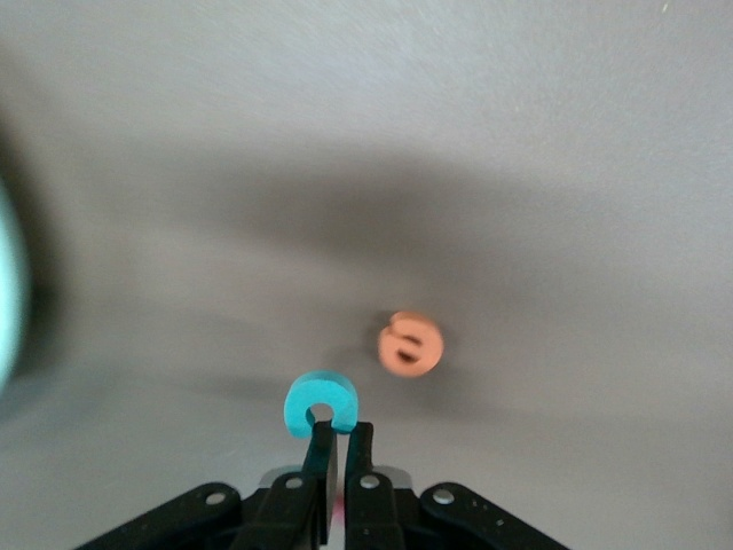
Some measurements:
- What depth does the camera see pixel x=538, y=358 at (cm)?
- about 19.3 centimetres
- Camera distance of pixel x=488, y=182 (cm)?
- about 16.6 centimetres
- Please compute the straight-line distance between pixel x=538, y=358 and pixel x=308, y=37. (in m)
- about 0.156 metres
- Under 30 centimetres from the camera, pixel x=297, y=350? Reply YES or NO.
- YES
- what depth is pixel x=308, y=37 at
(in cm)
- about 15.0 centimetres
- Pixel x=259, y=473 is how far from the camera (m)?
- about 0.217 metres
